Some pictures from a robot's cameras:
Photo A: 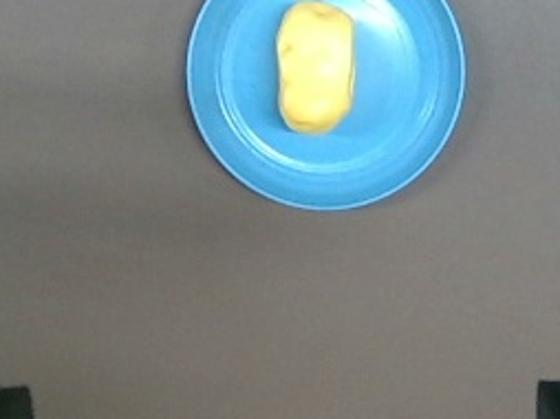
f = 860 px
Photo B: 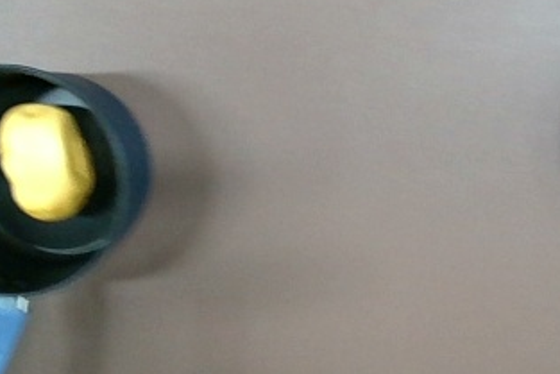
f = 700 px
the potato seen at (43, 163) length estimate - 95 mm
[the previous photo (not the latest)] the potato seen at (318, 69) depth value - 570 mm
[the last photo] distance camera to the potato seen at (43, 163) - 531 mm
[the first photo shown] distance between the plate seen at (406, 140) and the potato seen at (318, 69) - 94 mm
